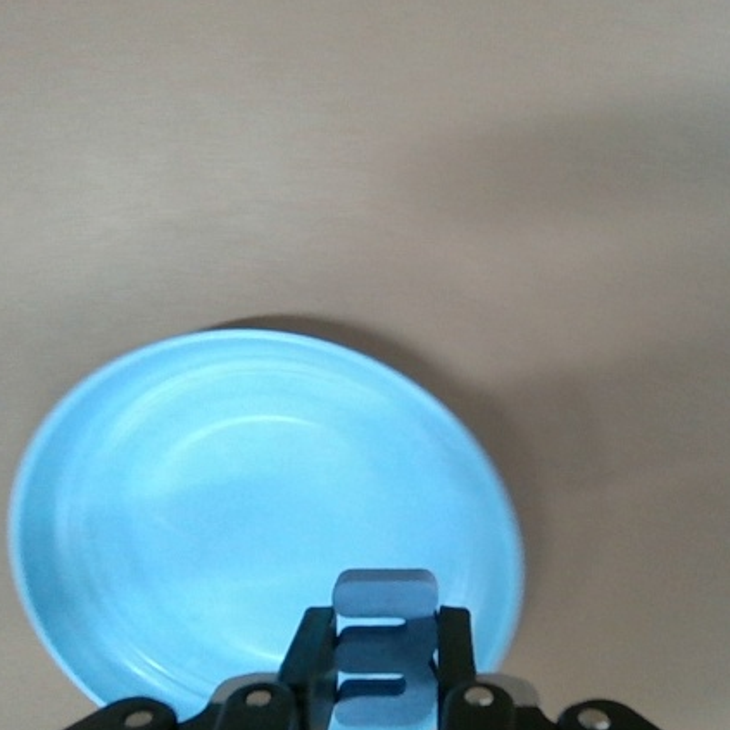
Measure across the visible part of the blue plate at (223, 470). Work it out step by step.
Actual size: about 19.4 cm
Edges: (11, 553), (498, 477)
Apparent size = sqrt((498 - 11)^2 + (553 - 477)^2) = 493 px
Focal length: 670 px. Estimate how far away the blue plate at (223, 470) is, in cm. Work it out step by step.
Distance from the camera = focal length * actual size / apparent size = 670 * 19.4 / 493 = 26.4 cm
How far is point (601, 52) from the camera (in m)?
0.23
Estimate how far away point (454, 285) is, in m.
0.25
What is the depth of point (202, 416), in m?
0.27
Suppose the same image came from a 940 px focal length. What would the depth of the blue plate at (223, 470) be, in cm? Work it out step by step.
Distance from the camera = focal length * actual size / apparent size = 940 * 19.4 / 493 = 37.0 cm
